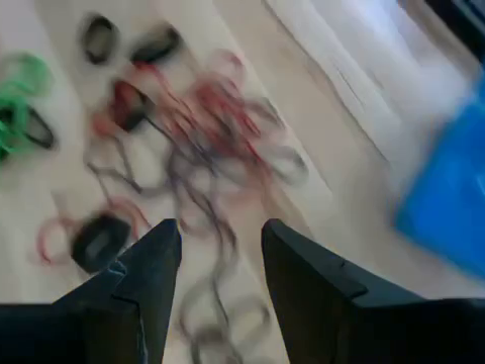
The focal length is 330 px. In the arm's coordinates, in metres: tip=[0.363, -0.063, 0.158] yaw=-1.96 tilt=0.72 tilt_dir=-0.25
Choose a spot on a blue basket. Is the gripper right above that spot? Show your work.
Blue basket: pixel (457, 216)
Spot straight below the gripper: (231, 272)
Gap right in the image ~ 0.178 m
Gap up in the image ~ 0.041 m
Image right, in the arm's axes = (cos(yaw), sin(yaw)) = (cos(-1.96), sin(-1.96)) = (-0.379, -0.925)
Image up, in the arm's axes = (-sin(yaw), cos(yaw)) = (0.925, -0.379)
Move = gap right * image right + gap up * image up = 0.178 * (-0.379, -0.925) + 0.041 * (0.925, -0.379) = (-0.030, -0.180) m
Goal = tip + move = (0.363, -0.063) + (-0.030, -0.180) = (0.333, -0.243) m
Distance to move = sqrt((-0.030)**2 + (-0.180)**2) = 0.182 m
Lined up (within 0.02 m)? 0.182 >= 0.02, so no
